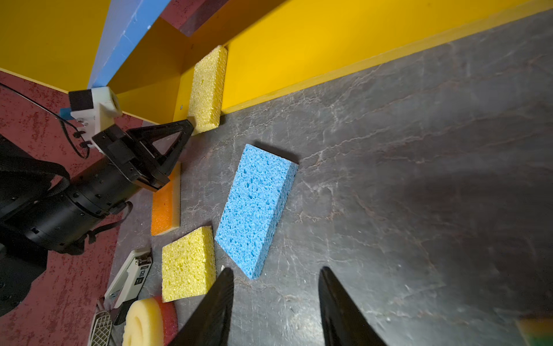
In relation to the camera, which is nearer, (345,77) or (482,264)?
(482,264)

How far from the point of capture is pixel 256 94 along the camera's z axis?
0.246m

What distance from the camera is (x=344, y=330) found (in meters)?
0.063

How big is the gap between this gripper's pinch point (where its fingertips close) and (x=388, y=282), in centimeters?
9.4

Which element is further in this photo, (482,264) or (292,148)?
(292,148)

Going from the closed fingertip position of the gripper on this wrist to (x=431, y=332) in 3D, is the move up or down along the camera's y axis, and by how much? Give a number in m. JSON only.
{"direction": "down", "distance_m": 0.042}

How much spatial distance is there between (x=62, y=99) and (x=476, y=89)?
0.784 meters

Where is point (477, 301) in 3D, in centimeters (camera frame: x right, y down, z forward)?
(11.6, 6.9, 10.9)

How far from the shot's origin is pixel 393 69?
15.9 centimetres

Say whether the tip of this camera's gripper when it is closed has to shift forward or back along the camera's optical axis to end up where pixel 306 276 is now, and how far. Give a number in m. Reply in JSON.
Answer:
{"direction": "forward", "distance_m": 0.079}

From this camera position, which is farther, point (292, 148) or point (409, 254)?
point (292, 148)

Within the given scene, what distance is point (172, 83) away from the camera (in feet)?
1.339

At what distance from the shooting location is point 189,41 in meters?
0.428

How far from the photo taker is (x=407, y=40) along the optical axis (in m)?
0.145

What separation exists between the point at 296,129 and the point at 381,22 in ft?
0.359

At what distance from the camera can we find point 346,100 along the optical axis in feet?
0.592

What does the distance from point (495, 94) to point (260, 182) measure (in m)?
0.186

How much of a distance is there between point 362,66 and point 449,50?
58 mm

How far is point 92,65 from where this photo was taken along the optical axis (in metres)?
0.313

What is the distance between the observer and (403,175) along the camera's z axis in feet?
0.466

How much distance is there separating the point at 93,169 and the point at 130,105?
0.539 feet

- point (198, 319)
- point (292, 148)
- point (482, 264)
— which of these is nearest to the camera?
point (198, 319)

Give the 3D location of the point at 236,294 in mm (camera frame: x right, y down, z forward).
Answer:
(-41, 134, 223)

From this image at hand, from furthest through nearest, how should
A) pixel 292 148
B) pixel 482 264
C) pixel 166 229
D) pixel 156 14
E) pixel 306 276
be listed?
pixel 166 229 → pixel 292 148 → pixel 306 276 → pixel 156 14 → pixel 482 264

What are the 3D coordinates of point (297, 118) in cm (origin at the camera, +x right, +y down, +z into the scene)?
(2.8, -5.2, 21.4)

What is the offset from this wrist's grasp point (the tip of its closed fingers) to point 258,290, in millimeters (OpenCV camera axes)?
(-15, 69, 110)

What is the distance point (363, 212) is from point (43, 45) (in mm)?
458
